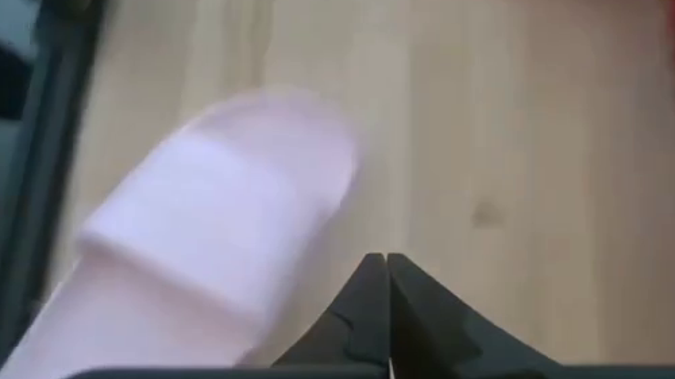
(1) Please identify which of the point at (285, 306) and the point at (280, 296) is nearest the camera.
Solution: point at (280, 296)
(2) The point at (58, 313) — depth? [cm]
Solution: 19.3
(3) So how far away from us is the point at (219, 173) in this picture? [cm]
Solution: 20.5
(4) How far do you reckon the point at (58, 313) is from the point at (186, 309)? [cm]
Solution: 5.4
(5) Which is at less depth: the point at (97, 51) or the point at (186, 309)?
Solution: point at (186, 309)
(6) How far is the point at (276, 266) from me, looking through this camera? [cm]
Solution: 20.3
